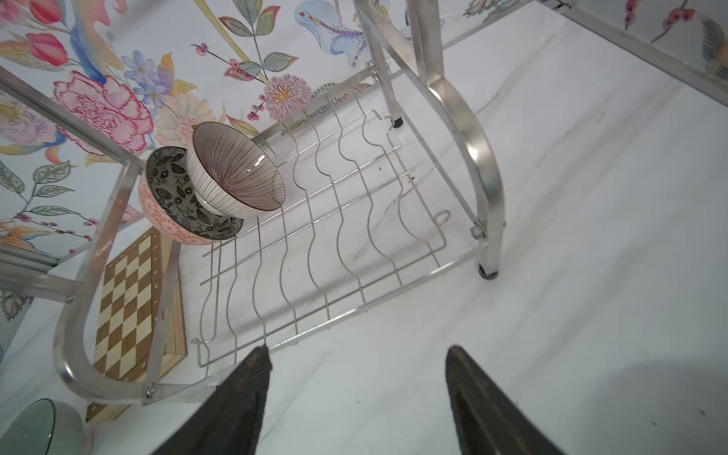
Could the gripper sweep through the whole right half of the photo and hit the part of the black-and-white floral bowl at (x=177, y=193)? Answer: No
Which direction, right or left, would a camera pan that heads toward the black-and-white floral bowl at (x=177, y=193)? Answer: Left
